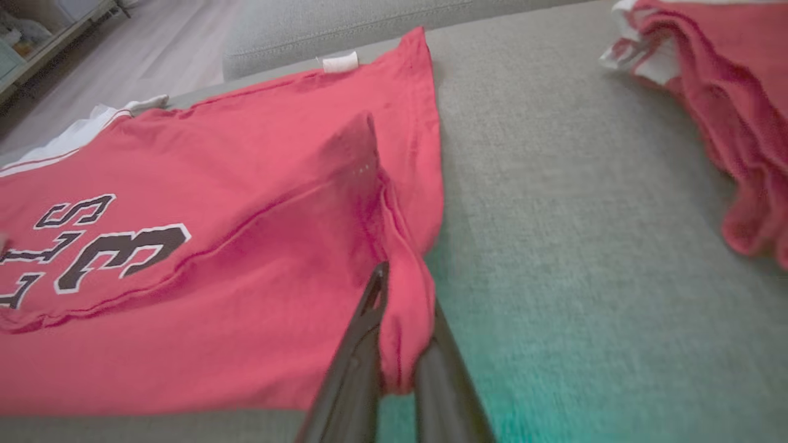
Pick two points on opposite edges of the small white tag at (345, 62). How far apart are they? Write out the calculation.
True span ≈ 2.6 cm
Edge pixels: (323, 68), (358, 59)
Apparent span = sqrt((358 - 323)^2 + (68 - 59)^2) = 36 px
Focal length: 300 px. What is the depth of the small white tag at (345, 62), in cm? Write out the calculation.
Distance from the camera = focal length * true span / apparent span = 300 * 2.6 / 36 = 21.7 cm
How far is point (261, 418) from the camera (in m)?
0.109
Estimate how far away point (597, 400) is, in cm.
9.5
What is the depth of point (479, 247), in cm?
12.7
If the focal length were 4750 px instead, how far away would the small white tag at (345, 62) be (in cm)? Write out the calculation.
Distance from the camera = focal length * true span / apparent span = 4750 * 2.6 / 36 = 343.1 cm
